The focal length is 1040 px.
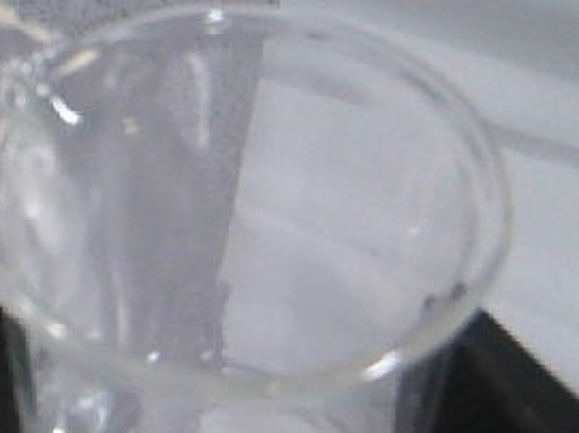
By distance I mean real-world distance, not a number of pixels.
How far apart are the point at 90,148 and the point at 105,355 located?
3.7cm

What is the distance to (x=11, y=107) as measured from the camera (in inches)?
4.57

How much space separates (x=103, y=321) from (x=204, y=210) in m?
0.023

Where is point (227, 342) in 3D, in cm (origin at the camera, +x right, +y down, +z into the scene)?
(-0.9, 1.8, 15.5)

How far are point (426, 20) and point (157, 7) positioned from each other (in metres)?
0.170

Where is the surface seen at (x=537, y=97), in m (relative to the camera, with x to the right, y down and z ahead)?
(0.133, -0.065, 0.566)

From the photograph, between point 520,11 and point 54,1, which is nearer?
point 54,1

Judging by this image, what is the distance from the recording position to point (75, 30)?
41.8 centimetres

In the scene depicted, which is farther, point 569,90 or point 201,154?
point 569,90

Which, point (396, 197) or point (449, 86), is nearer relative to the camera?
point (396, 197)

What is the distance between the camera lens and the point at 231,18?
0.134m

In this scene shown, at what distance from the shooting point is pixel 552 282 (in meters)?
0.578

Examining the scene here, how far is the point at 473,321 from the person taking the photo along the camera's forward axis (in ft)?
0.370

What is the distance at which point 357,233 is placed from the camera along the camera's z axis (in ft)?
0.525

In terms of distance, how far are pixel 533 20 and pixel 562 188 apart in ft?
0.322

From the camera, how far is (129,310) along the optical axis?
14.6cm

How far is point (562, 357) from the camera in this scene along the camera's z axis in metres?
0.576
